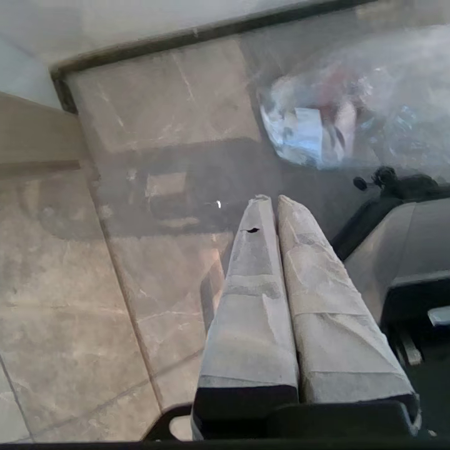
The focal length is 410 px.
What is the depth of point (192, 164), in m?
0.697
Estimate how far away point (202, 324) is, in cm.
74.3
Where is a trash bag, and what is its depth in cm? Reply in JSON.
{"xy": [428, 100], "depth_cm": 55.4}
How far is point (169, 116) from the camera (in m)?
0.680
